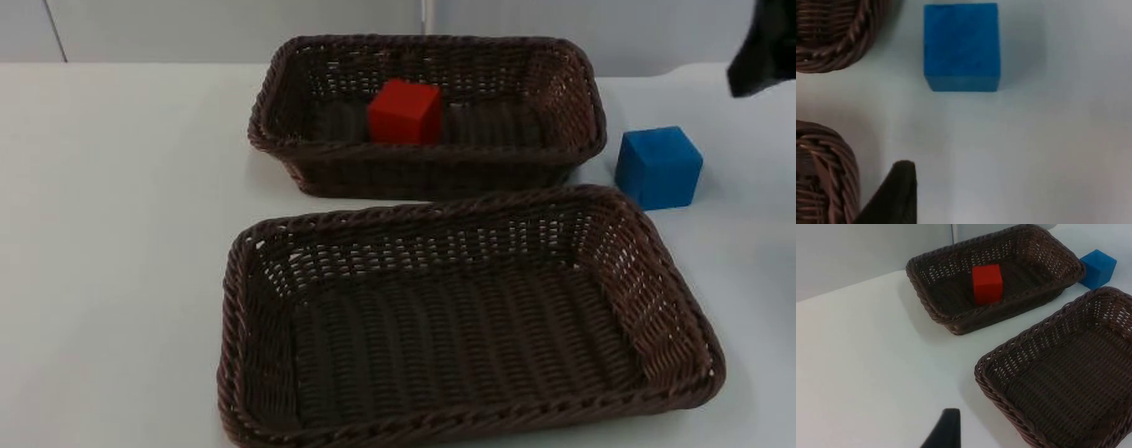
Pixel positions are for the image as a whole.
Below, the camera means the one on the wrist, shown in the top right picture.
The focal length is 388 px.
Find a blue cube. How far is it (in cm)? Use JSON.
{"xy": [960, 46], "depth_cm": 25.0}
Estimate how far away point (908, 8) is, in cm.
31.5
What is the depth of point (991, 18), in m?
0.253
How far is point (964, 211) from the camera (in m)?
0.271
